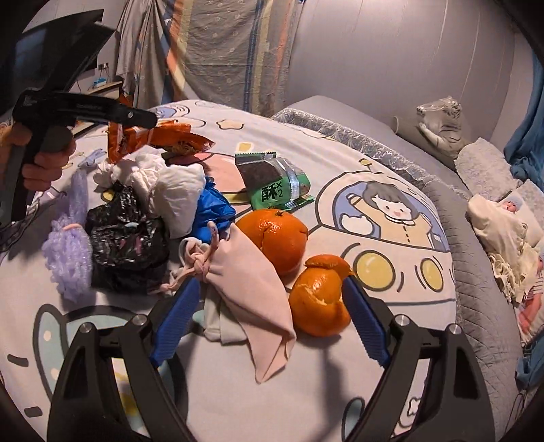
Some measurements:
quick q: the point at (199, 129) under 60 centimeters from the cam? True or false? True
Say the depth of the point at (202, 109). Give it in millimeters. Approx. 430 millimeters
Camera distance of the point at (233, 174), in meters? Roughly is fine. Approx. 0.25 meters
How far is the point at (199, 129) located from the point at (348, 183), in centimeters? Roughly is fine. Approx. 27 centimeters
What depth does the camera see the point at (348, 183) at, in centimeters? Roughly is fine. Approx. 28 centimeters
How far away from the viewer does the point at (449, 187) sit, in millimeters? Approx. 902 millimeters
